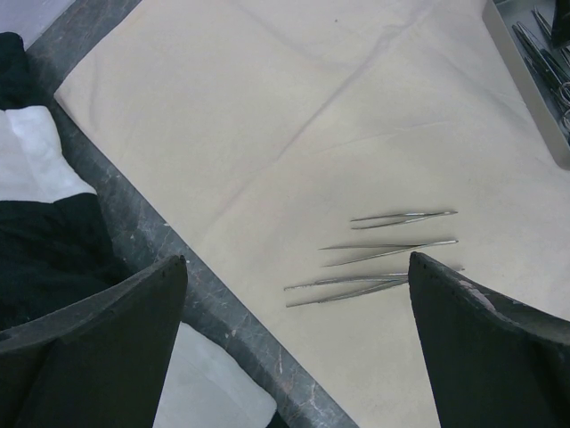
How far into the scene is the spot at pixel (373, 37), counting from the camera? No need to be exact.
Answer: 17 inches
Can you measure the spot at pixel (494, 282) to the spot at pixel (440, 26)? No need to be exact.
Answer: 11 inches
The spot at pixel (394, 53) is less than 6.9 inches from camera, true? (yes/no)
Answer: No
Which is the more distant of the spot at pixel (165, 301) and the spot at pixel (418, 132)?
Answer: The spot at pixel (418, 132)
Determine whether the spot at pixel (494, 282) is positioned at a distance of less than 7 inches from the camera. (yes/no)
Answer: No
What's the depth to the spot at pixel (440, 26)? No need to be exact.
Answer: 16 inches
Is the camera more than 50 inches away from the spot at pixel (95, 20)? (yes/no)
Answer: No
What's the distance between the spot at pixel (394, 53) and the spot at pixel (418, 132)? No need to be exact.
Answer: 4 inches
